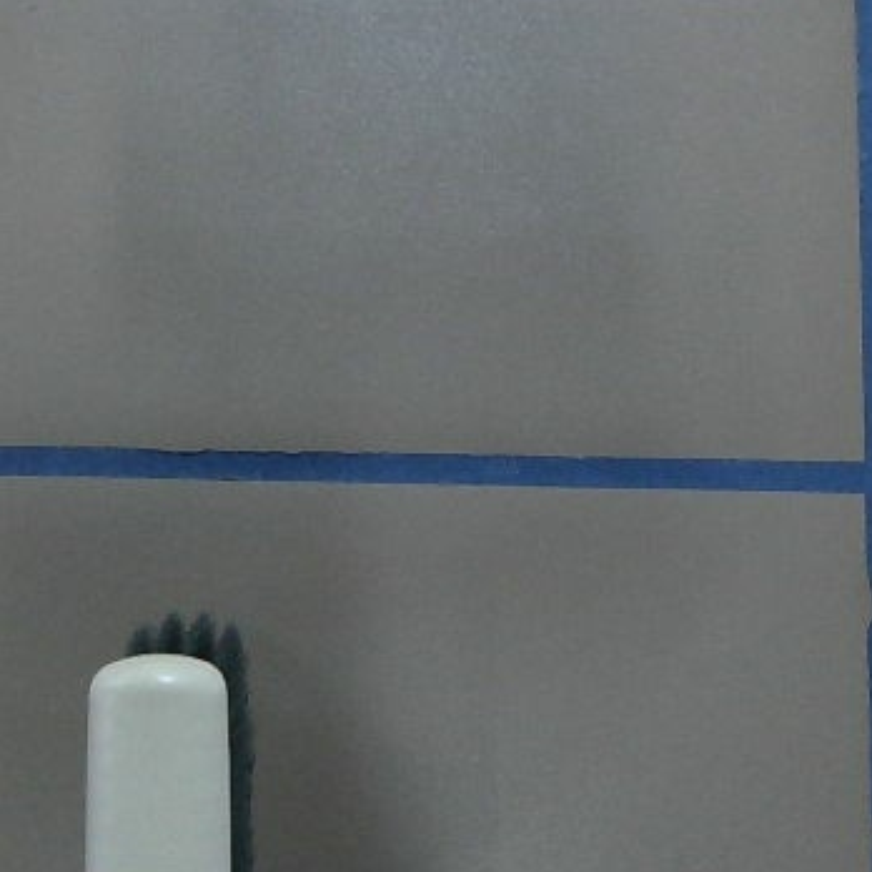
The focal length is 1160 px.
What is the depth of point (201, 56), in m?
0.395
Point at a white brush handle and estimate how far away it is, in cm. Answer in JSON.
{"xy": [161, 742], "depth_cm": 31.7}
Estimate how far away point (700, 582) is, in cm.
36.9
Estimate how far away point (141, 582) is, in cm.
37.7
